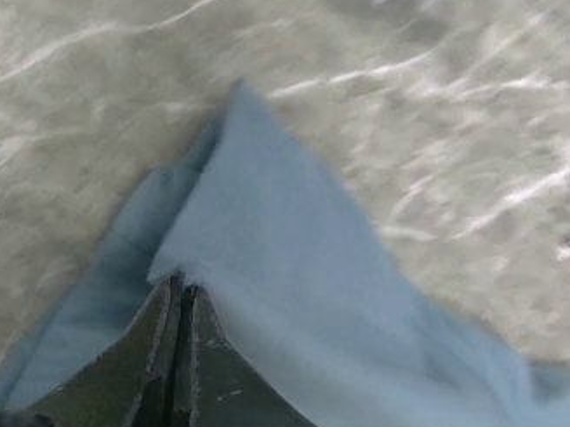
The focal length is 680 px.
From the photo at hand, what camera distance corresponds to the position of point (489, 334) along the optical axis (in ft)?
1.17

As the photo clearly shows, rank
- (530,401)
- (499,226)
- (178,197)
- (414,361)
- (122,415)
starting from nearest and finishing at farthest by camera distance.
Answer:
(122,415) → (178,197) → (414,361) → (499,226) → (530,401)

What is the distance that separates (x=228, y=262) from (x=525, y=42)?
0.19 metres

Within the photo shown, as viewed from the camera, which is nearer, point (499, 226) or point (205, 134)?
point (205, 134)

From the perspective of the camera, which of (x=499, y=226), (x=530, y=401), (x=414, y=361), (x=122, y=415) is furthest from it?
(x=530, y=401)

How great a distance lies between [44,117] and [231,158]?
7.0 cm

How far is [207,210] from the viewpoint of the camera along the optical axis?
25.1cm

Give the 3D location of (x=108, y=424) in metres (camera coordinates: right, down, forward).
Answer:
(-0.020, 0.024, 0.074)

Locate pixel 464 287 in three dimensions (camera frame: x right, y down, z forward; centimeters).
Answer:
(8.7, 3.6, 34.3)

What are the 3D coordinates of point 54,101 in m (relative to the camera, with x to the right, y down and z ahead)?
(-0.080, -0.039, 0.230)

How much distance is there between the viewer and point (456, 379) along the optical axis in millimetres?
338

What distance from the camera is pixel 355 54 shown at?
289 mm

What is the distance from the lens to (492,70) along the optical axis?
328 millimetres

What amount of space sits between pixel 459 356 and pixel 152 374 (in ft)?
0.89

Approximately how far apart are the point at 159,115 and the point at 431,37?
0.431 feet

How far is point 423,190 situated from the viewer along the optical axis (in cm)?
31.9

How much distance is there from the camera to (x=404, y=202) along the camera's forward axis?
1.032ft

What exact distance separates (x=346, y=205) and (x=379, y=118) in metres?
0.04

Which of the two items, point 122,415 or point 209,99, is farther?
point 209,99

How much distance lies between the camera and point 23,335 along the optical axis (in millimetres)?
237

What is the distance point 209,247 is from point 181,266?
0.01 metres

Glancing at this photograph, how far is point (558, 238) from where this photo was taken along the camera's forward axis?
0.37m

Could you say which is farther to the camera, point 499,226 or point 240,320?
point 499,226
